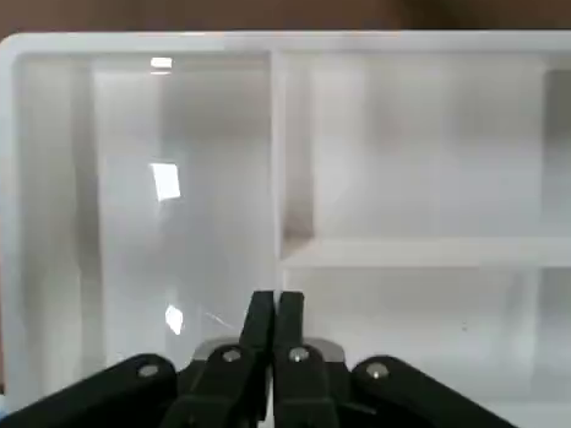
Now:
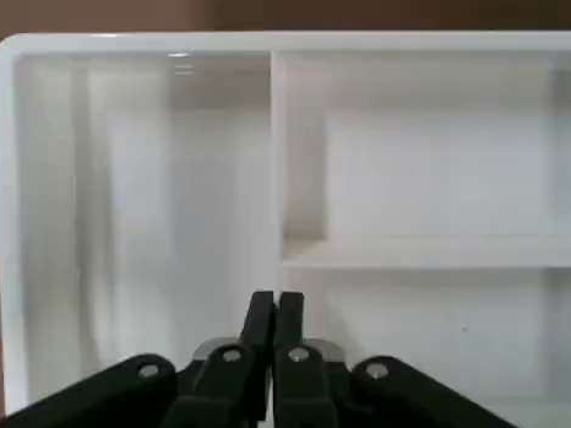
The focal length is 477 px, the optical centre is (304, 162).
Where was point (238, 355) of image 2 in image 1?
on the gripper
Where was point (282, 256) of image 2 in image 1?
moved
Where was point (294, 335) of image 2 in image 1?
on the gripper
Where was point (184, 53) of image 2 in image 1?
moved
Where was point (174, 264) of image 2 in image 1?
out of view
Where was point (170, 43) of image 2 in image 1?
moved
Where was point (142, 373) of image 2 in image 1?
on the gripper
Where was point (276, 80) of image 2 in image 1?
moved
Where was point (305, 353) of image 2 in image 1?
on the gripper
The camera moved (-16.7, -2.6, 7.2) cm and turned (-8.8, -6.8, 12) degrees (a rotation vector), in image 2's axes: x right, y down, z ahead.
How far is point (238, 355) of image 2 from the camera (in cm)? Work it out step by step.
Match in image 1: it moves with the camera, so can't triangulate
Depth ~ 11.0 cm
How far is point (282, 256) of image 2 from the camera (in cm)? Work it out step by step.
Match in image 1: it moved, so can't triangulate
Depth ~ 17.1 cm
